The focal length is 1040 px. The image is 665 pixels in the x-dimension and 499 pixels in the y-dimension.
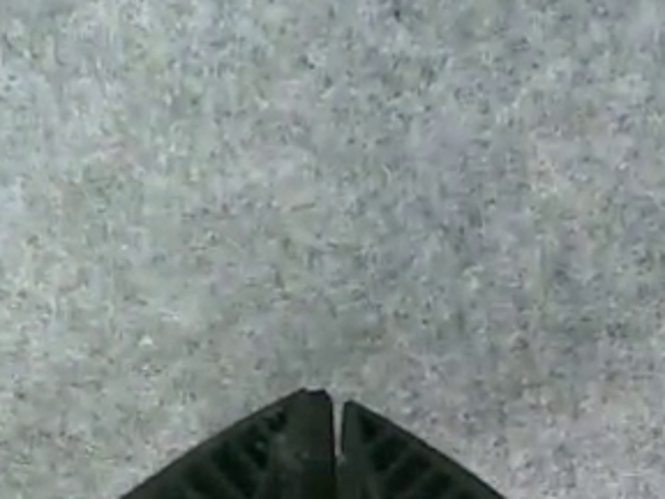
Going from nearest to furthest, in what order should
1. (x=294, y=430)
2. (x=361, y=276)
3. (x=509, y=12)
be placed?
(x=294, y=430) < (x=509, y=12) < (x=361, y=276)

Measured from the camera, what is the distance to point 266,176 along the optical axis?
8.32 inches

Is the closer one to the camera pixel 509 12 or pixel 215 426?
pixel 509 12

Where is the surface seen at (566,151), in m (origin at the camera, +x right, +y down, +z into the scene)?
(0.046, -0.019, 0.204)

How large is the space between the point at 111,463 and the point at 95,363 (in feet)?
0.084

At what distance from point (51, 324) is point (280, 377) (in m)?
0.050

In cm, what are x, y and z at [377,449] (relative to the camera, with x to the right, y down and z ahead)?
(0.5, 2.4, 12.5)

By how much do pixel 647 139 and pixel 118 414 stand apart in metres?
0.129

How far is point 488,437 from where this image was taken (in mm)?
232

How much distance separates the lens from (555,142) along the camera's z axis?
0.666 feet

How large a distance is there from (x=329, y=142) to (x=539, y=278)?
5.2cm

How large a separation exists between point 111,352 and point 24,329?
19mm

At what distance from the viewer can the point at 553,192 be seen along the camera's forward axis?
0.207m

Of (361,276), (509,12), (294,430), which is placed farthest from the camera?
(361,276)

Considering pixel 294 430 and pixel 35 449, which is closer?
pixel 294 430

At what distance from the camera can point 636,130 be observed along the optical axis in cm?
20.1

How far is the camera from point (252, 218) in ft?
0.705

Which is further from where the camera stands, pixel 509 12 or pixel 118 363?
pixel 118 363

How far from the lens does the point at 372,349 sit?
22.5 cm

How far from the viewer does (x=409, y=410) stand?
23.0 cm

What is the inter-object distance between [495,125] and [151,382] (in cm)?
9.4

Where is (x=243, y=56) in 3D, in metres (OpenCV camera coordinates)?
(-0.017, -0.037, 0.202)

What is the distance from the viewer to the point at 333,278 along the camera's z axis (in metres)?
0.219
